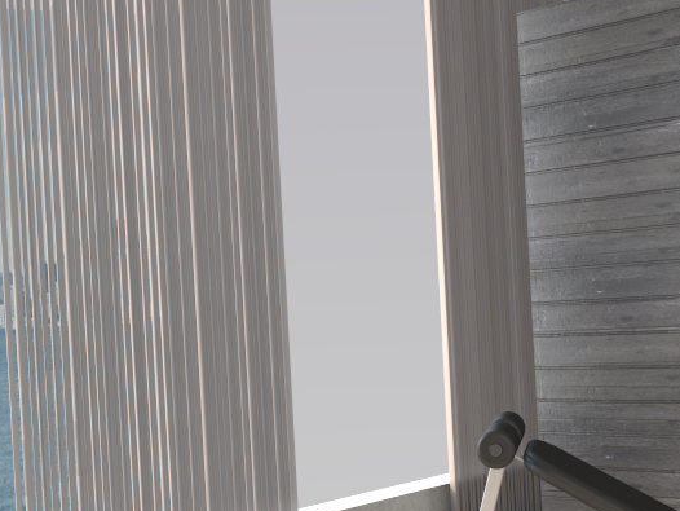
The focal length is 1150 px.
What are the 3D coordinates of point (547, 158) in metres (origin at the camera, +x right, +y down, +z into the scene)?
(0.80, -0.37, 4.39)

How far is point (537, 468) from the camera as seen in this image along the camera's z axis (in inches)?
94.9

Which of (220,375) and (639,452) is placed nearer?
(220,375)

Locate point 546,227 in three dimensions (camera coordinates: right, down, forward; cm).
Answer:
(79, -11, 439)

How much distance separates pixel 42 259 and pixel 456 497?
2.16 metres

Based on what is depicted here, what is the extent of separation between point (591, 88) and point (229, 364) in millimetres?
1681

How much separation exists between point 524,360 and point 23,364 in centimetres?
255

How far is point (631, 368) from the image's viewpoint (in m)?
4.14

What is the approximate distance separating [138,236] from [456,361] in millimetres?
1689

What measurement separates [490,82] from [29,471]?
109 inches

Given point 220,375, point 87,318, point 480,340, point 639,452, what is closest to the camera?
point 87,318

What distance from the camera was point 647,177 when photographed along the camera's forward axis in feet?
13.5

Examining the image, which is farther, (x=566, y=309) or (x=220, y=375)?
(x=566, y=309)

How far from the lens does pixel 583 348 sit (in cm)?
427

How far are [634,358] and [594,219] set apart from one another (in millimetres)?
543

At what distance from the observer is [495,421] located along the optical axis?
2.63 m

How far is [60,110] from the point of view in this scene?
350cm

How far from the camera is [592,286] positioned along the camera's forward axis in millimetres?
4249

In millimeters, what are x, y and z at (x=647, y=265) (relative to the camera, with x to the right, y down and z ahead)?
(1113, 36, 4097)

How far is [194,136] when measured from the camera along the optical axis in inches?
151

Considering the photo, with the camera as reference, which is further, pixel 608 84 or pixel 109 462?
pixel 608 84

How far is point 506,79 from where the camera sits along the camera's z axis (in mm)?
5222

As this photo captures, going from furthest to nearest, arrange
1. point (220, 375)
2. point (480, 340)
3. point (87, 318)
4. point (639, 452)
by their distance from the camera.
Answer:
point (480, 340) → point (639, 452) → point (220, 375) → point (87, 318)
